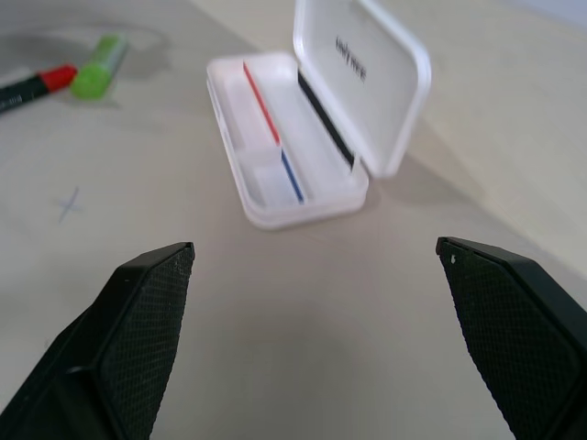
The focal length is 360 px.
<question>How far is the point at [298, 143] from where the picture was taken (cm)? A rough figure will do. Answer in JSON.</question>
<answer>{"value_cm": 29}</answer>
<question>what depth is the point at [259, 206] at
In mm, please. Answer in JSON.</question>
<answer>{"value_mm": 236}</answer>
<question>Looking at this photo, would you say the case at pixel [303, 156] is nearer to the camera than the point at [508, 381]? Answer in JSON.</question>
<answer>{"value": false}</answer>
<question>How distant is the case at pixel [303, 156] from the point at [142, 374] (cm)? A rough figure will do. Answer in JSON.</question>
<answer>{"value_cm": 23}</answer>
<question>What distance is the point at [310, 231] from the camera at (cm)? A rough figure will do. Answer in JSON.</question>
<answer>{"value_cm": 24}</answer>
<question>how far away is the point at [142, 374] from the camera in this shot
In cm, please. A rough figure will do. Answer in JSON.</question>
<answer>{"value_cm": 7}</answer>
